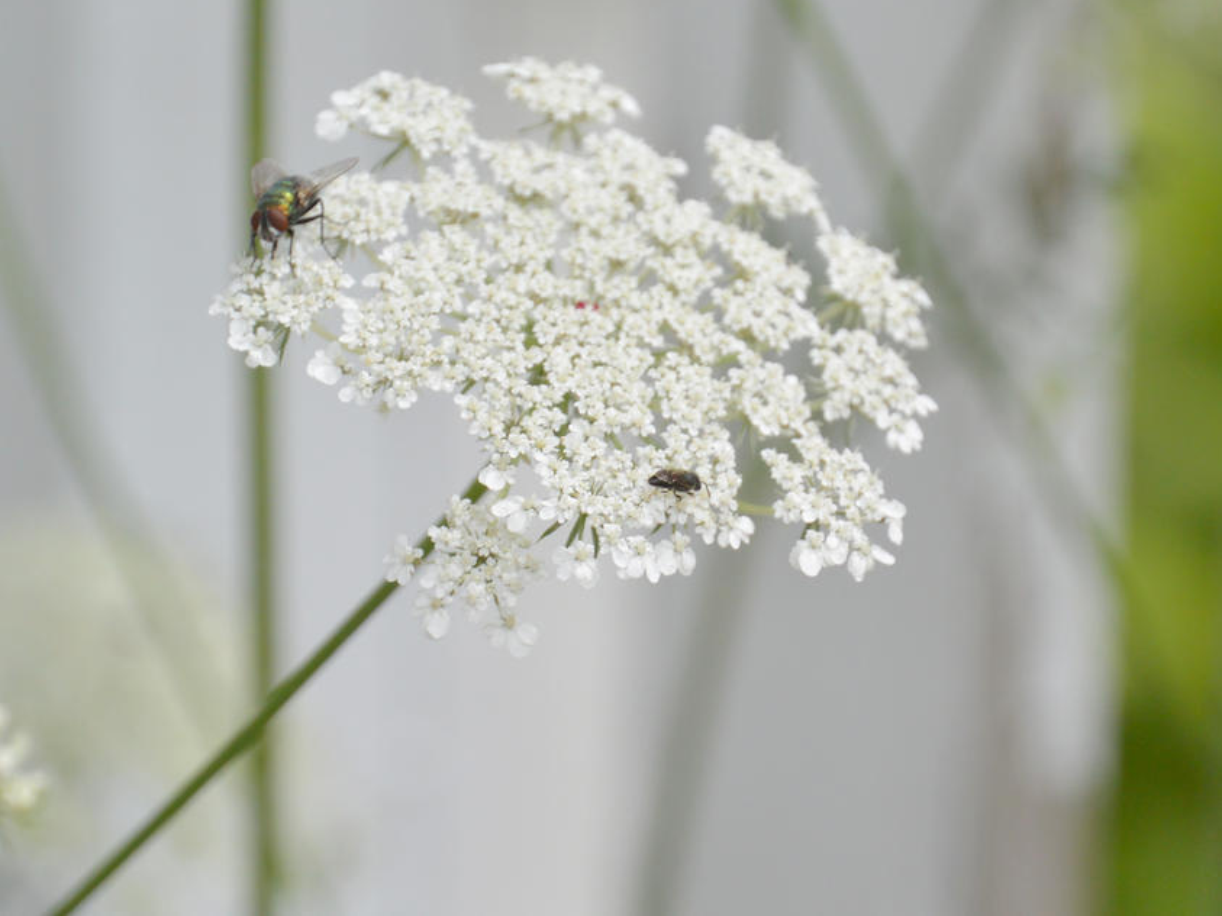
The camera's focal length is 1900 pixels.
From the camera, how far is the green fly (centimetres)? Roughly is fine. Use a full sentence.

The photo places the green fly at a depth of 14 centimetres.

